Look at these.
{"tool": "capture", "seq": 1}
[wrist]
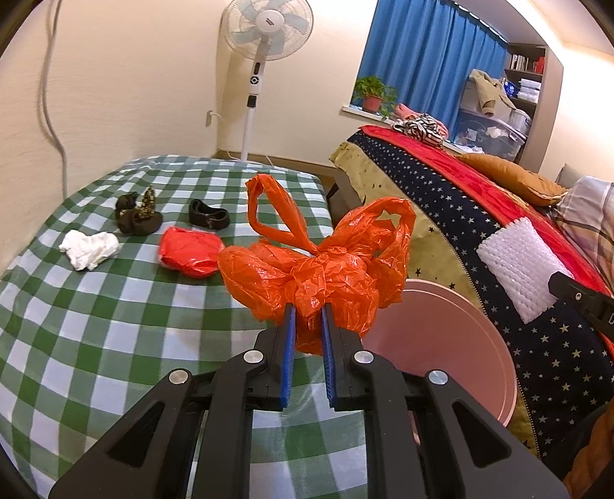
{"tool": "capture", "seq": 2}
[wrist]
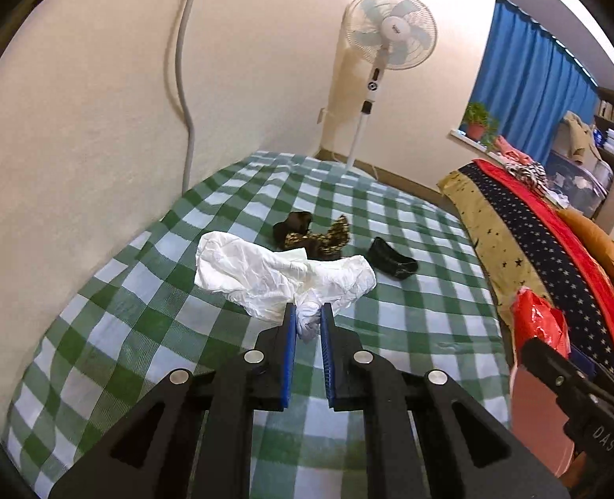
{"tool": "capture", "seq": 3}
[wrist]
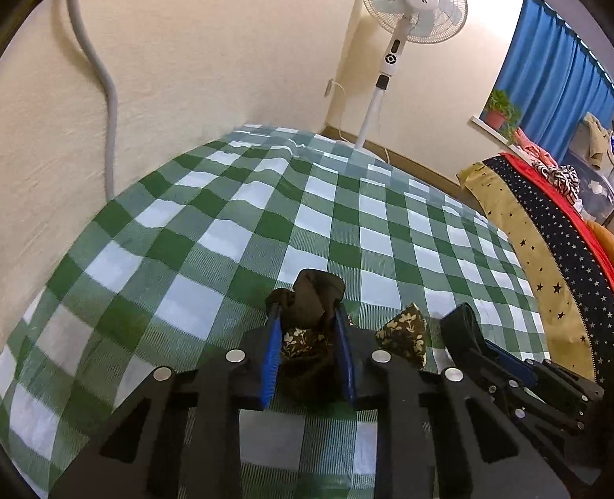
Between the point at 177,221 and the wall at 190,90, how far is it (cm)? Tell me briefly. About 14.4 cm.
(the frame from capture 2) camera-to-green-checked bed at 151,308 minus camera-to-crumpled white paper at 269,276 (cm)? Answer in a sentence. The gap is 5.0 cm.
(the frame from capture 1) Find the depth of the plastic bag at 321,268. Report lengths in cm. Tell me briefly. Estimated at 13.3 cm.
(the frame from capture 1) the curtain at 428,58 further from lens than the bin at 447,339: Yes
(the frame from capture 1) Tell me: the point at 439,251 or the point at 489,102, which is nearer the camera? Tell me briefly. Should be the point at 439,251.
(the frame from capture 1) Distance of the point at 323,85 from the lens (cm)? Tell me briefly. Looks like 124.0 cm.
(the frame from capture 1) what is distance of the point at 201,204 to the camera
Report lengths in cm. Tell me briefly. 31.4 cm.
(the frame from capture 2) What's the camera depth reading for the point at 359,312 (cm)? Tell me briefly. 23.3 cm, roughly.
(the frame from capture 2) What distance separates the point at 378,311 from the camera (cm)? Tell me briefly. 23.8 cm, roughly.
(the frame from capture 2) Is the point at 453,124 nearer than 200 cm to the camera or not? Yes
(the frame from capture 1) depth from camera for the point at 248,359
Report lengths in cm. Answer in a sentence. It's roughly 7.3 cm from the lens.
